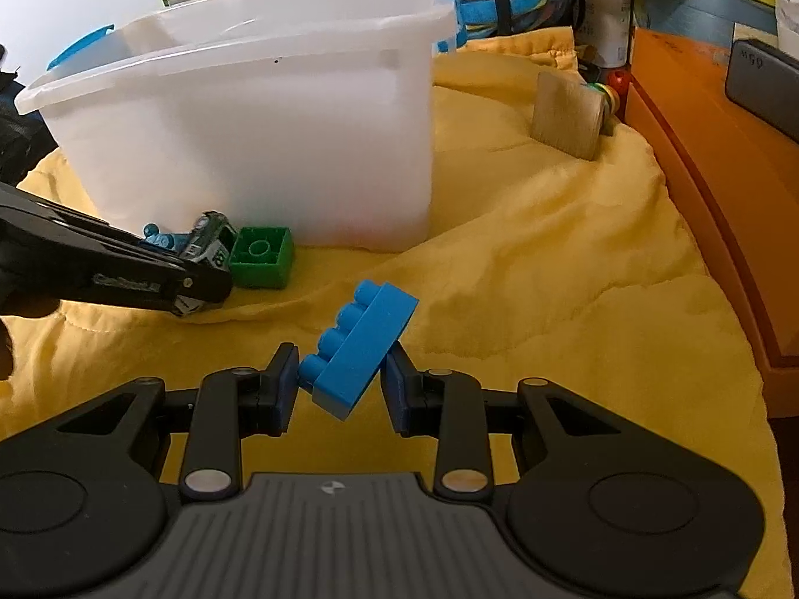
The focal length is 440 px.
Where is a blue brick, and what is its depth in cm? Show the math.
Position in the image: (360, 344)
Edges: (316, 402), (392, 285)
Span in pixels = √((392 − 316)² + (402 − 285)²) = 140 px
True span ≈ 4.6 cm
Distance = focal length × true span ÷ span in pixels = 440 × 4.6 ÷ 140 = 14.5 cm
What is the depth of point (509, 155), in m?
0.318
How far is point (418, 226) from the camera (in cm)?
24.9
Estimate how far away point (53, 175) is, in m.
0.398
